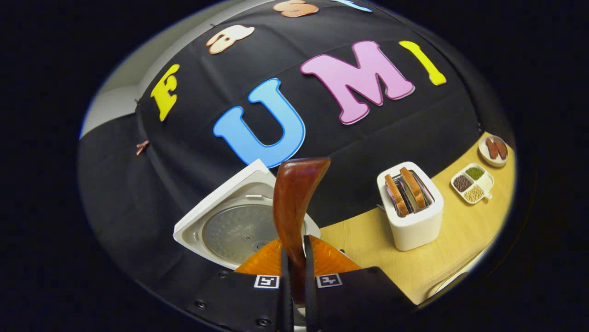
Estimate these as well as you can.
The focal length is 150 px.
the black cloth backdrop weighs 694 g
What is the true 3D distance from the spot at 354,122 to the raised rice cooker lid at 221,221? Spell it out. Answer: Nineteen inches
Give me the range from the camera to the spot at 261,202. Spell it out. Answer: Eight inches
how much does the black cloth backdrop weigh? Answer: 694 g
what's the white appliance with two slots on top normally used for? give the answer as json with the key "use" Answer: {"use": "toasting bread"}
I'm trying to figure out how much farther back the spot at 354,122 is than the raised rice cooker lid at 221,221. Any idea? Spell it out. Answer: Ten inches
how far is the spot at 311,240 from the spot at 218,152 in real life
Spell it out. Answer: Twenty-two inches
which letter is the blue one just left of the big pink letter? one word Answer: u
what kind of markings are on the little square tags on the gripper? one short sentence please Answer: they have black and white blocky marker patterns on them.
